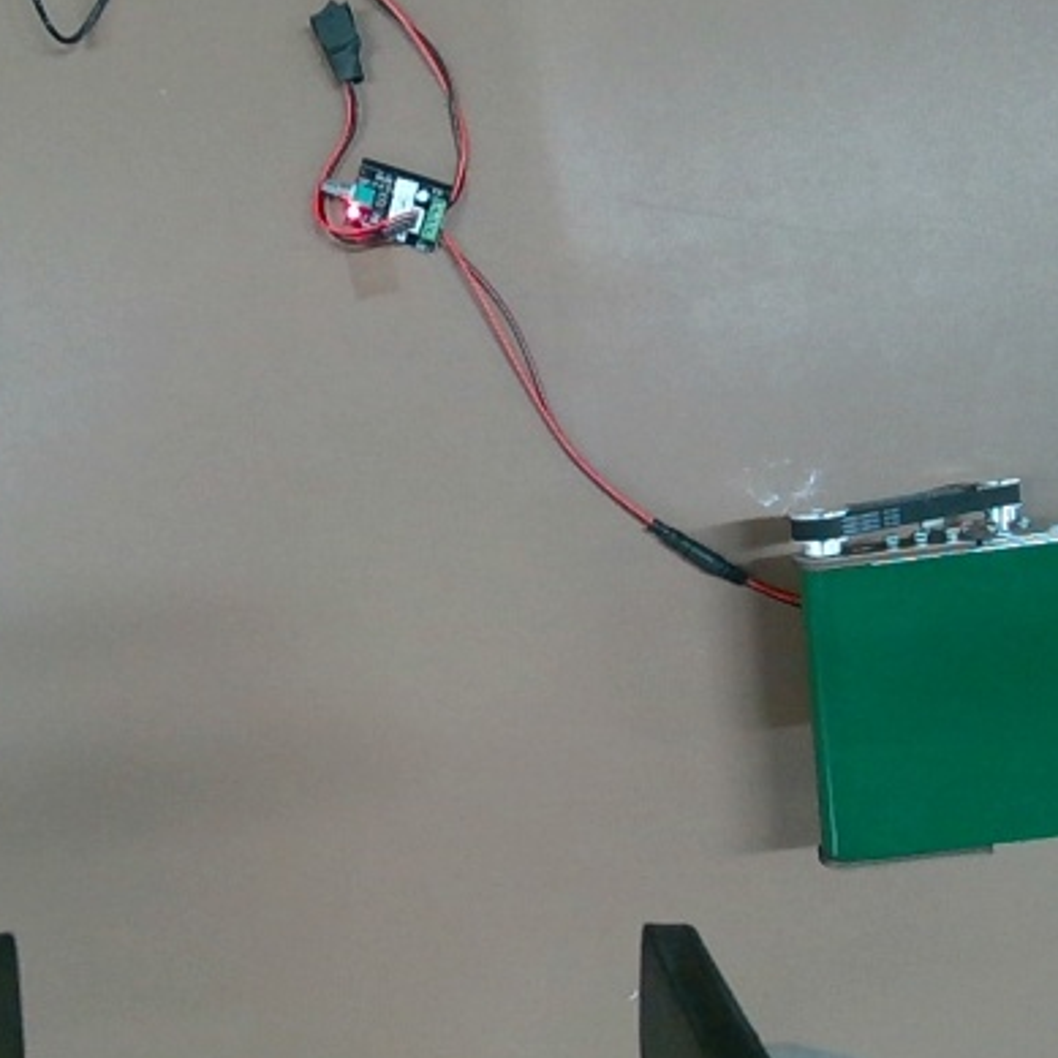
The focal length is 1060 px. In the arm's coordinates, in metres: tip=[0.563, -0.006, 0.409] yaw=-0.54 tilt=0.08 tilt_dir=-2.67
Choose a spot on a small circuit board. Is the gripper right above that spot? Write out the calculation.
Small circuit board: at (395, 202)
Going straight down, the gripper lands at: (417, 550)
Offset right in the picture ≈ -0.006 m
Offset up in the picture ≈ 0.182 m
Picture right, in the arm's axes = (cos(yaw), sin(yaw)) = (cos(-0.54), sin(-0.54)) = (0.858, -0.514)
Picture up, in the arm's axes = (-sin(yaw), cos(yaw)) = (0.514, 0.858)
Move = offset right · picture right + offset up · picture up = -0.006 · (0.858, -0.514) + 0.182 · (0.514, 0.858) = (0.088, 0.159) m
Goal = tip + move = (0.563, -0.006) + (0.088, 0.159) = (0.651, 0.153) m
Length of the move = √(0.088² + 0.159²) = 0.182 m
Lined up (within 0.02 m)? 0.182 ≥ 0.02, so no
